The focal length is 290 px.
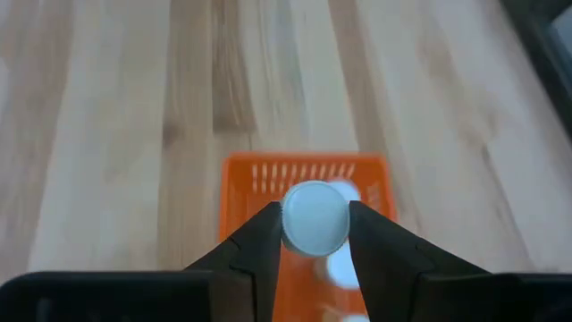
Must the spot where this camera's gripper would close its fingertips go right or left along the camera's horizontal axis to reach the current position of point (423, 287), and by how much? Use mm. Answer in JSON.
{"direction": "right", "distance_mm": 17}

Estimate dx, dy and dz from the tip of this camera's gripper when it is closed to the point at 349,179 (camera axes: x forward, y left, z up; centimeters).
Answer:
(11.1, -3.6, 0.6)

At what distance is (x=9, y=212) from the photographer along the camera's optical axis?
0.219m

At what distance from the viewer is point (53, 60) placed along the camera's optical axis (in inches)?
10.64

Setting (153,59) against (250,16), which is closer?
(153,59)

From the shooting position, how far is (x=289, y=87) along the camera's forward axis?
28.6 centimetres

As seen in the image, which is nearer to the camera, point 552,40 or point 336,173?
point 336,173

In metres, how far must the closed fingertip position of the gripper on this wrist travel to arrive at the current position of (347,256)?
0.074

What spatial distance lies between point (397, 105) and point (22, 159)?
1.098 feet

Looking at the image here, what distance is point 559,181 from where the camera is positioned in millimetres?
278

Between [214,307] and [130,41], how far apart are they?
321 millimetres

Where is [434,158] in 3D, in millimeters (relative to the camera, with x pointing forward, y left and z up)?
(274, -139, 4)

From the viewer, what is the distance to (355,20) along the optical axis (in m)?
0.329

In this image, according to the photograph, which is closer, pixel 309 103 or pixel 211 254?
pixel 211 254

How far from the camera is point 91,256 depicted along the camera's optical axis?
0.214m

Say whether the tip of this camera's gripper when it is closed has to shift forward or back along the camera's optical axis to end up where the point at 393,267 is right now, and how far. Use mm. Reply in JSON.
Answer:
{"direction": "back", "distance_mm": 39}

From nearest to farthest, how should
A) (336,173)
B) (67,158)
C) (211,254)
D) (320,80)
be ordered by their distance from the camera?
(211,254) < (336,173) < (67,158) < (320,80)

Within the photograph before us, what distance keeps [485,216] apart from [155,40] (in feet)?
1.165

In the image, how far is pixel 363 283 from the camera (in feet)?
0.293

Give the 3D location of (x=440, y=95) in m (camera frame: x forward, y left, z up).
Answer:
(0.302, -0.159, 0.071)

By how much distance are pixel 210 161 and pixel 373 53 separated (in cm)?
20.7

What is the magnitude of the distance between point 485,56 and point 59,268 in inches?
17.90

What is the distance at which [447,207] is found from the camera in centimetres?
25.7

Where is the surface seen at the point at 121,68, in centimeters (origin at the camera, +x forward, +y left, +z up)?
(27.5, 15.8, 9.0)

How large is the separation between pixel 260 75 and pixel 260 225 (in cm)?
23.1

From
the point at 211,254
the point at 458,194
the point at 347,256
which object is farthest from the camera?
the point at 458,194

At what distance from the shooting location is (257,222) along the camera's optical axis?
8.6 cm
